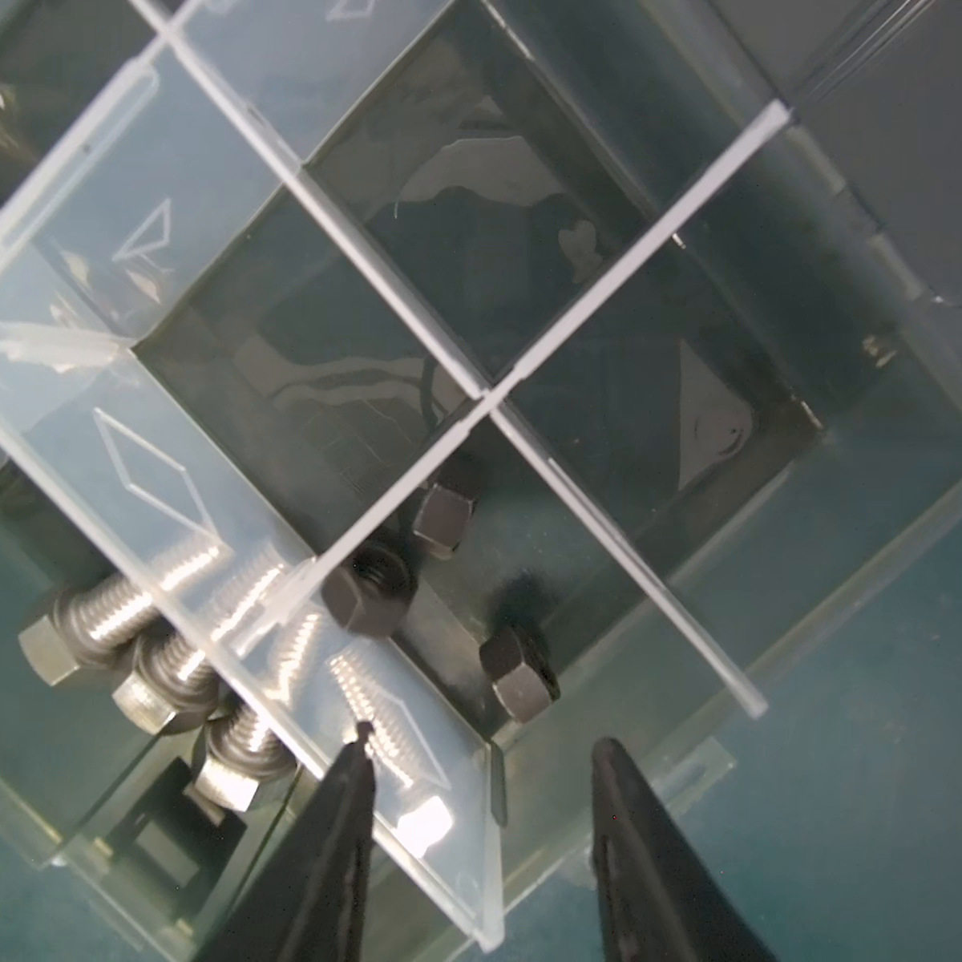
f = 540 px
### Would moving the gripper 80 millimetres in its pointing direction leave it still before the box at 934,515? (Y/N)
N

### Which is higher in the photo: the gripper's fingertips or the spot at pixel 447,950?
the gripper's fingertips

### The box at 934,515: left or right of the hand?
right

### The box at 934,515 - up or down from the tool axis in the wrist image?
up

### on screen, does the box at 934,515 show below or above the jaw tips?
above

